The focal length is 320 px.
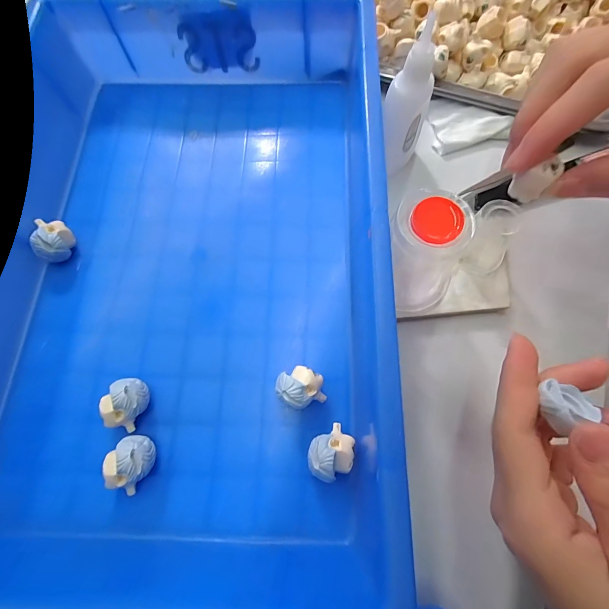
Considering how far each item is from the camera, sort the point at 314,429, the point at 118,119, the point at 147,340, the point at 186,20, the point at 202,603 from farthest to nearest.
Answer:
the point at 118,119 > the point at 186,20 > the point at 147,340 > the point at 314,429 > the point at 202,603

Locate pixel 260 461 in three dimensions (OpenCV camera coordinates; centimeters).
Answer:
(-2.6, 9.2, 18.5)

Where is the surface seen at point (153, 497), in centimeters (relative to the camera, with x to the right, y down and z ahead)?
(-8.6, 11.0, 18.0)

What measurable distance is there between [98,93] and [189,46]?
0.097 m

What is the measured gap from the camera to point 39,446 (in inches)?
7.37

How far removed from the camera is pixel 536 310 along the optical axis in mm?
218

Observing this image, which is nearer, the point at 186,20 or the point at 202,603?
the point at 202,603

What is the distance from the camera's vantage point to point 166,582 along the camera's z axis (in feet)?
0.455

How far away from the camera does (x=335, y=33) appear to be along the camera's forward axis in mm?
244

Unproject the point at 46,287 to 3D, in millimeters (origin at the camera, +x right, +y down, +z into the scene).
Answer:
(-182, -12, 223)

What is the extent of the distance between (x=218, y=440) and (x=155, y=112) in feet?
0.878

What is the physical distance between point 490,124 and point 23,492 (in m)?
0.401

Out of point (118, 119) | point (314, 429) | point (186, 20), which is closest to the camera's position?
point (314, 429)

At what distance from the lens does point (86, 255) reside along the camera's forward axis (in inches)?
9.10

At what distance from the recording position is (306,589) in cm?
13.4

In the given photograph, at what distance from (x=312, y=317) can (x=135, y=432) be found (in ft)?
0.421

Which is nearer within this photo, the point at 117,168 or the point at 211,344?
the point at 211,344

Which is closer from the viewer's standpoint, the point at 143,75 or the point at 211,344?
the point at 211,344

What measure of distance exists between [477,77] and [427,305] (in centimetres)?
20.5

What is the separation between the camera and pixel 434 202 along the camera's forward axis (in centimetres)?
16.2

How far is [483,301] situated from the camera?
20.9 cm

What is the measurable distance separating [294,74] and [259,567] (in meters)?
0.346

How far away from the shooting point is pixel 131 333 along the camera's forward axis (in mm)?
211
